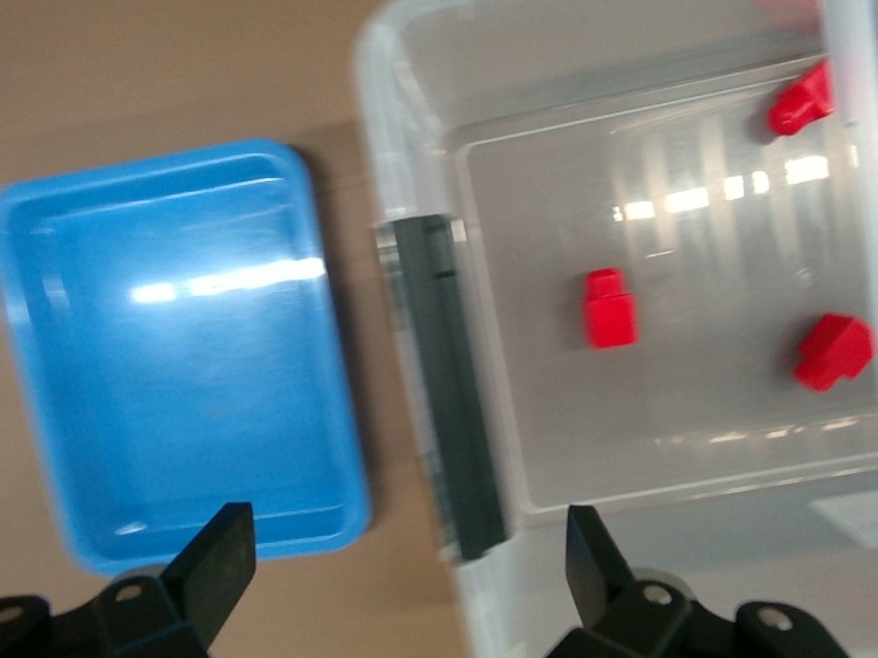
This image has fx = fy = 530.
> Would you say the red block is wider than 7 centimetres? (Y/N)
N.
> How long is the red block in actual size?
About 5.9 centimetres, I think.
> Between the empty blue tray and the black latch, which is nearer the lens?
the black latch
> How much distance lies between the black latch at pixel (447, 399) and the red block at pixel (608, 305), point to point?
I'd say 17.7 centimetres.
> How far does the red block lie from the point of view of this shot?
The depth is 38.5 centimetres.
